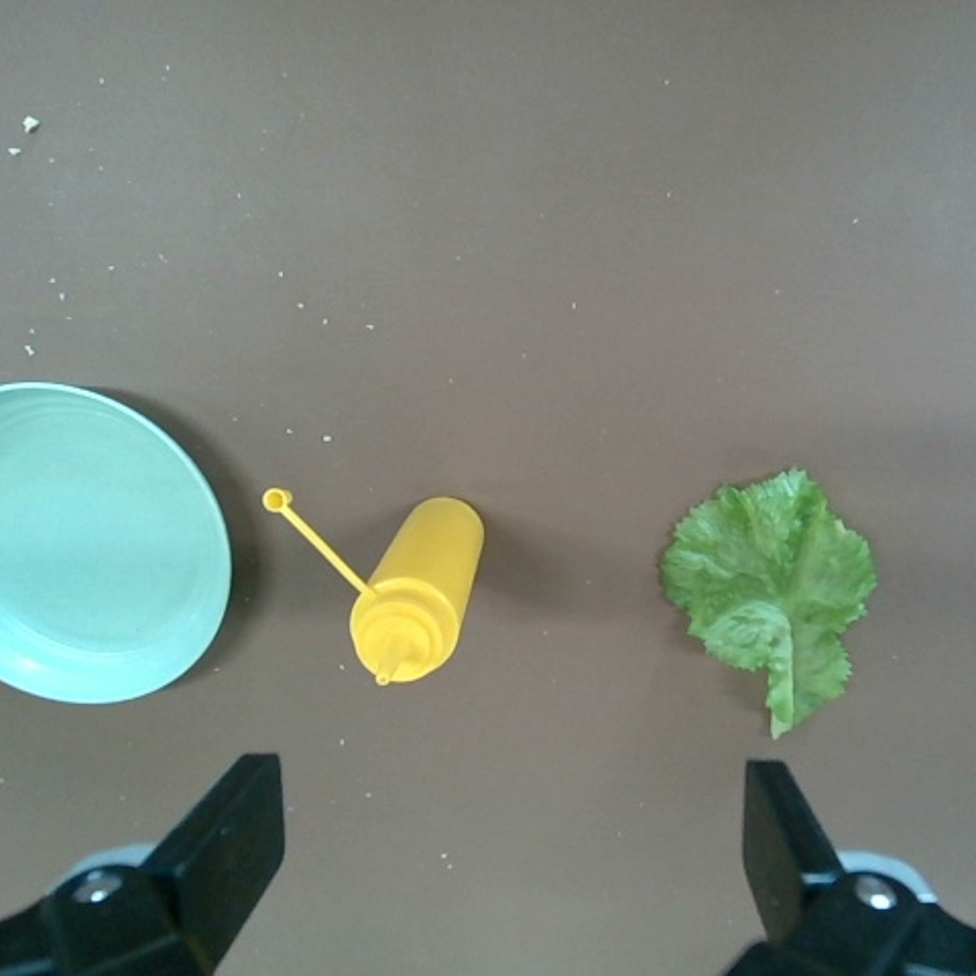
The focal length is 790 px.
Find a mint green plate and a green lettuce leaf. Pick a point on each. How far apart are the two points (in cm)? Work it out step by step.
Mint green plate: at (76, 568), depth ~ 48.5 cm
Green lettuce leaf: at (763, 568), depth ~ 47.1 cm
Offset across the image ~ 42.3 cm
Depth offset = 48.5 - 47.1 = 1.4 cm
Distance = sqrt(offset across the image**2 + depth offset**2) = sqrt(42.3**2 + 1.4**2) = 42.3 cm
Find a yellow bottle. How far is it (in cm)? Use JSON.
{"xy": [407, 615], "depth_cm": 33.0}
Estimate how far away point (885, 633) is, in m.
0.492
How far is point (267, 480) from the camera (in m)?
0.474
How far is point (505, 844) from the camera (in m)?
0.537
